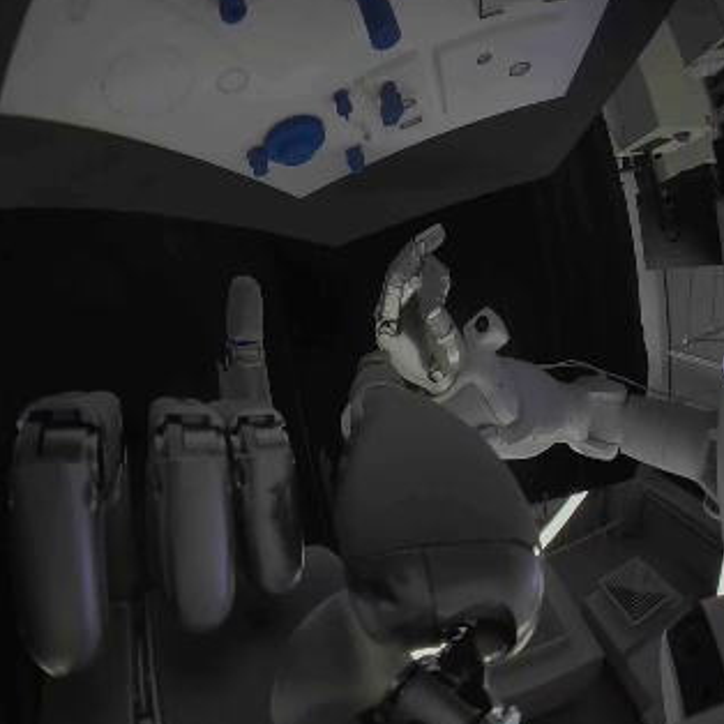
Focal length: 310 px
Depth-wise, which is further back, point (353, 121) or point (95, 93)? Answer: point (353, 121)
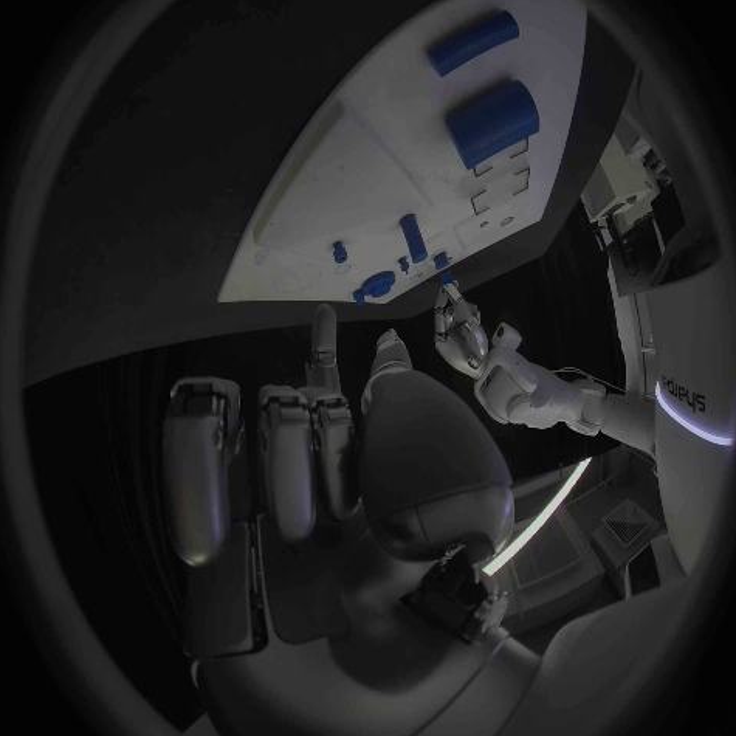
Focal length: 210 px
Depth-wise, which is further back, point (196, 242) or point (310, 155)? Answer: point (196, 242)
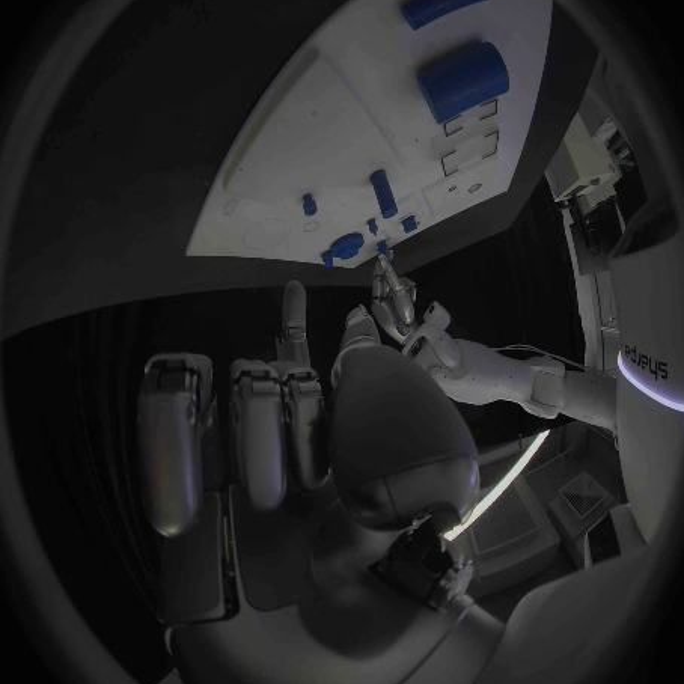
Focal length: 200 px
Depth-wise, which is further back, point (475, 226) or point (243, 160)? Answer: point (475, 226)
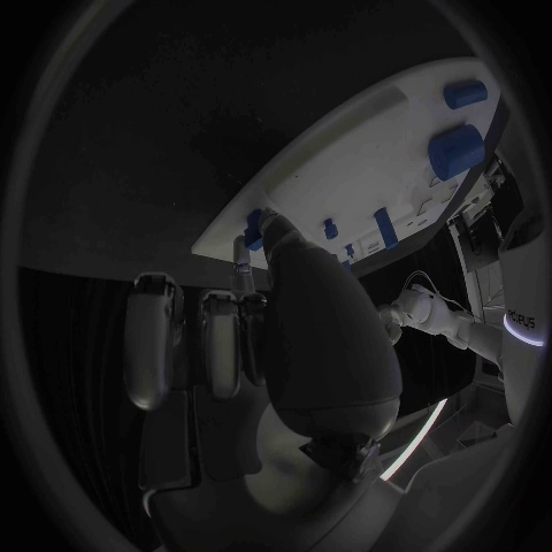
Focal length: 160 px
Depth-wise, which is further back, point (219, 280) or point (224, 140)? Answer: point (219, 280)
